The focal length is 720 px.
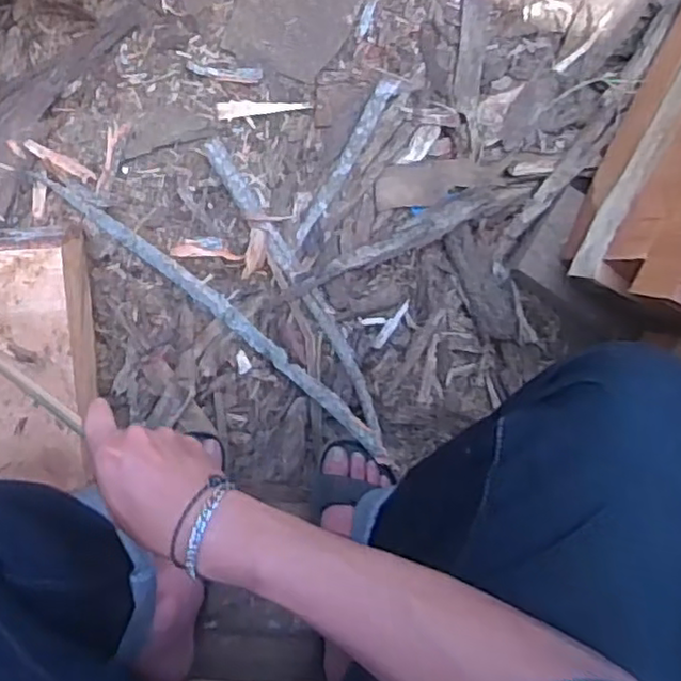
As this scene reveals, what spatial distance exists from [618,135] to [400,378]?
392 millimetres

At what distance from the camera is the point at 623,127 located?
88.0cm

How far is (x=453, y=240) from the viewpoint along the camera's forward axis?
913 millimetres

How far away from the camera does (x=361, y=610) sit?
44.8 centimetres

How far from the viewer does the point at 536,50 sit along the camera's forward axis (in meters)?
0.92

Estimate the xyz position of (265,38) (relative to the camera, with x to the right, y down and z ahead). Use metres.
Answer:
(-0.095, -0.385, 0.872)

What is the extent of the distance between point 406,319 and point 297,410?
0.18 m

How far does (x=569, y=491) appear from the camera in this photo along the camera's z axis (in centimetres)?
47.9

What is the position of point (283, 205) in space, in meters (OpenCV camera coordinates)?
(-0.074, -0.174, 0.908)

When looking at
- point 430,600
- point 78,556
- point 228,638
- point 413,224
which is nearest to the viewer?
point 430,600

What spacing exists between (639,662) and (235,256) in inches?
23.15

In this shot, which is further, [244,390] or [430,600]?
[244,390]

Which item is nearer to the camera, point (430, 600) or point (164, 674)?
point (430, 600)

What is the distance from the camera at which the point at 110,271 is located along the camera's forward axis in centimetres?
88.1

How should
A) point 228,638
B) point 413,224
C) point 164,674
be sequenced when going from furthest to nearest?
point 413,224
point 228,638
point 164,674

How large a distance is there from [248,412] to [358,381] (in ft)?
0.48

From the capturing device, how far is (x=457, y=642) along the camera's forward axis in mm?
433

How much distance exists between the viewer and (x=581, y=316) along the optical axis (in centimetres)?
94.9

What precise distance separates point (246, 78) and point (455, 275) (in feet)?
1.19

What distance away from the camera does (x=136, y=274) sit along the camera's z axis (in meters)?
0.89

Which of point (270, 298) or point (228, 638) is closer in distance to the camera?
point (228, 638)

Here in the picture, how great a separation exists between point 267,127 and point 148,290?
259mm

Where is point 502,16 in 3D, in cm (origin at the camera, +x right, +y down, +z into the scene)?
(20.6, -41.6, 91.6)
